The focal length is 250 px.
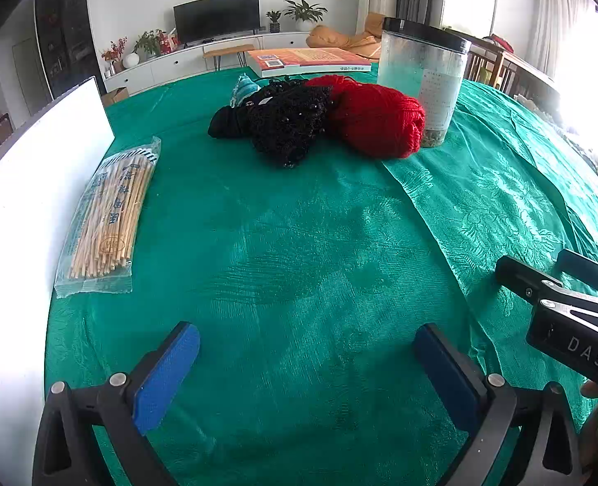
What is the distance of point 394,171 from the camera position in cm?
18.3

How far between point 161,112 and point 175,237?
261mm

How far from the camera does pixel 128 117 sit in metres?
0.304

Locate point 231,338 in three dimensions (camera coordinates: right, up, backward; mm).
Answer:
(-31, -44, -109)

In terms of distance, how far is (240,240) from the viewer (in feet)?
0.472

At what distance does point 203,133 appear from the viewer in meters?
0.230

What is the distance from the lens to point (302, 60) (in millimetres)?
356

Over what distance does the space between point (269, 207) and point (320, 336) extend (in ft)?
0.285

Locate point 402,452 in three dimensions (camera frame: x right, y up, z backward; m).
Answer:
(0.043, -0.089, -0.074)

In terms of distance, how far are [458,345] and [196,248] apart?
153 millimetres

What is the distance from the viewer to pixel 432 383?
0.263 feet

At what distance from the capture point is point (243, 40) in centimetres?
189.1

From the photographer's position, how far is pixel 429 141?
0.674 ft

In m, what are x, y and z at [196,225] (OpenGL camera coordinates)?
(-0.065, 0.012, -0.153)

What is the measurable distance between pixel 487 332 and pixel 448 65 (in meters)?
0.204

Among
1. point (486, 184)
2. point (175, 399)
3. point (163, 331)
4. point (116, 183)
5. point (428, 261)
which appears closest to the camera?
point (175, 399)

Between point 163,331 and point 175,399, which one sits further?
point 163,331

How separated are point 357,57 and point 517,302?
49.1 cm

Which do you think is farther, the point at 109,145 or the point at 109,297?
the point at 109,145

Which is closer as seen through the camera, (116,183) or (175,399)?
(175,399)

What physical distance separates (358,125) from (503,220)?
138mm

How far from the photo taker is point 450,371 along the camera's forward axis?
69 mm

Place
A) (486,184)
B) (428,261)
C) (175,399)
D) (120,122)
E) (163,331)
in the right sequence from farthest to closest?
1. (120,122)
2. (486,184)
3. (428,261)
4. (163,331)
5. (175,399)
